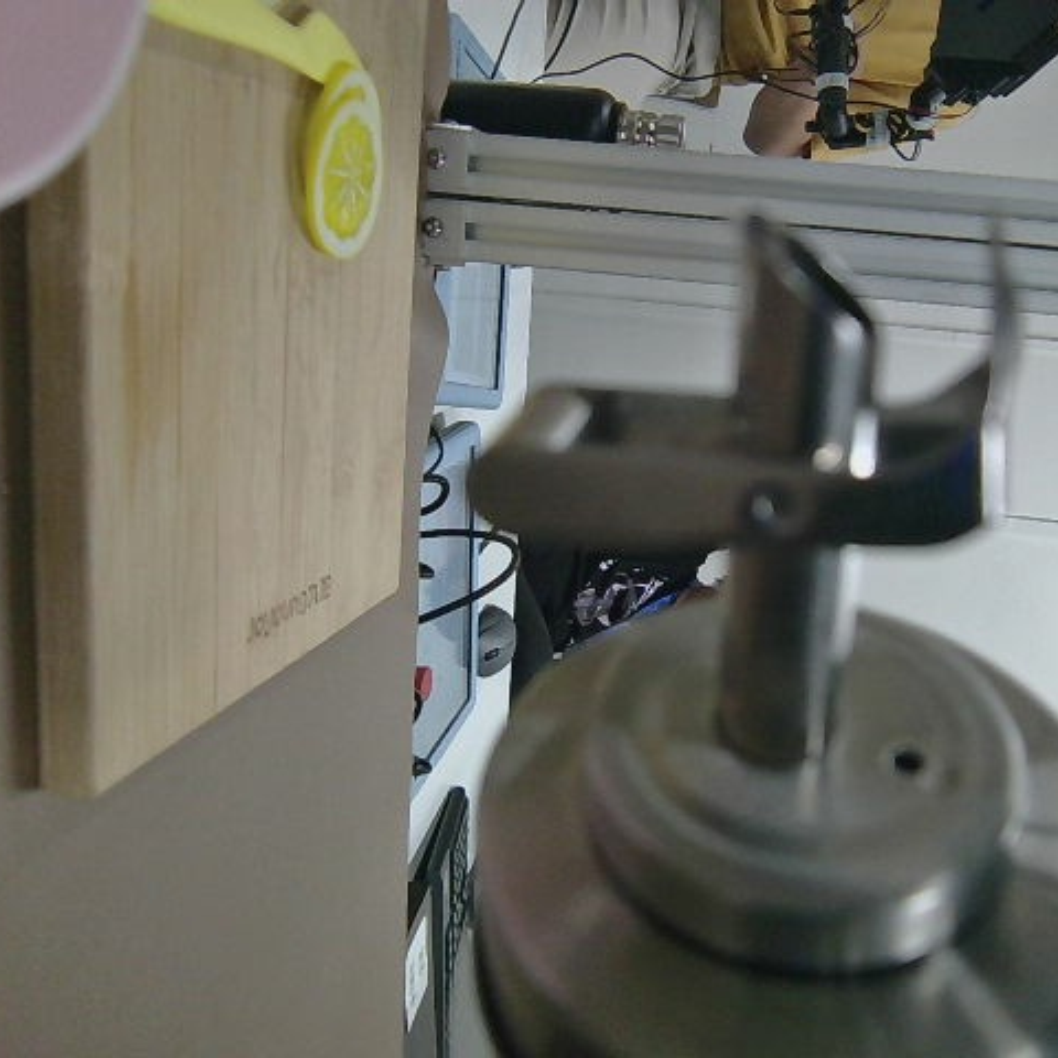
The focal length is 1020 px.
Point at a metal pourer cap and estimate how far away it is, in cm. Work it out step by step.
Pixel: (638, 126)
Opposite edges: (617, 125), (683, 134)
Span in the image = sqrt((683 - 617)**2 + (134 - 125)**2) = 67 px
True span ~ 3.9 cm
Depth = focal length * true span / span in the image = 1020 * 3.9 / 67 = 59.4 cm
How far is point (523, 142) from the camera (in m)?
0.505
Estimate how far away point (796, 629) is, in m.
0.150
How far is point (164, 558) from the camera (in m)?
0.303
